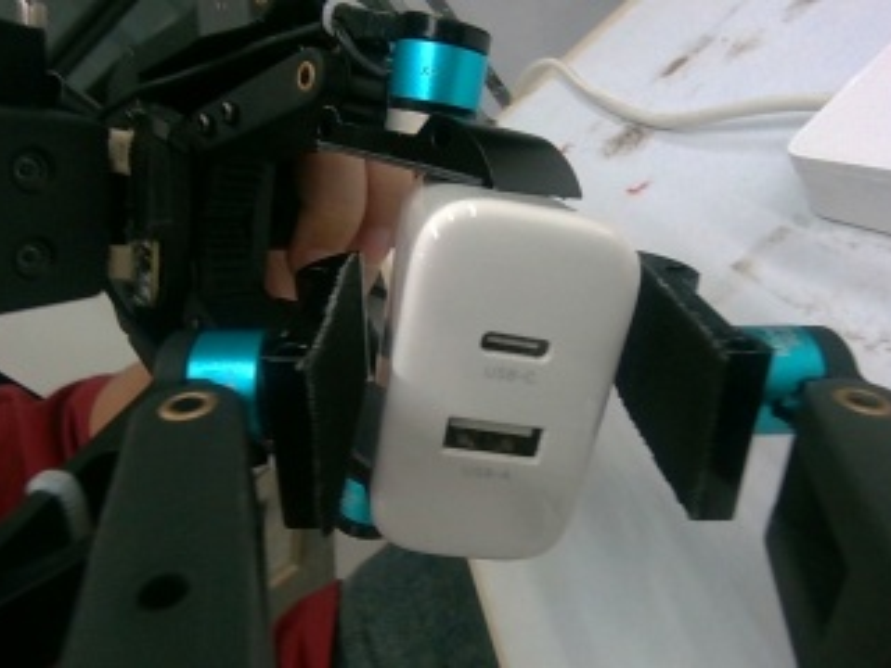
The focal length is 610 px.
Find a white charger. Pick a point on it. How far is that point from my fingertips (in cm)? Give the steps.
Where the fingertips would meet: pixel (489, 368), depth ≈ 11.2 cm
White charger: pixel (513, 271), depth ≈ 8.4 cm
Ahead = object depth - fingertip depth = 8.4 - 11.2 = -2.8 cm
Right of the fingertips ≈ 0.1 cm
Down from the fingertips ≈ -1.5 cm
Total distance = √(ahead² + right² + down²) = √((-2.8)² + 0.1² + (-1.5)²) = 3.2 cm
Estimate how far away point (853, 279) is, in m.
0.19
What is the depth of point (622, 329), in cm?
8.9
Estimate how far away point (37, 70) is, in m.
0.14
